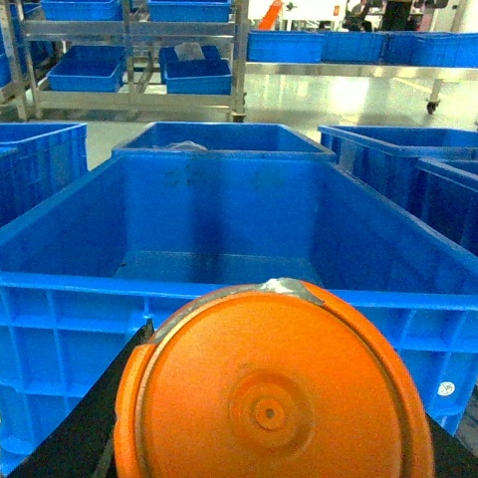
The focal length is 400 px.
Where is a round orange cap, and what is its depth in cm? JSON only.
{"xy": [273, 399], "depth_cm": 6.1}
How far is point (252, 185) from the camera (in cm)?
60.4
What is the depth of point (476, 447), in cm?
30.1
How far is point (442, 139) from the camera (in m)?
1.026
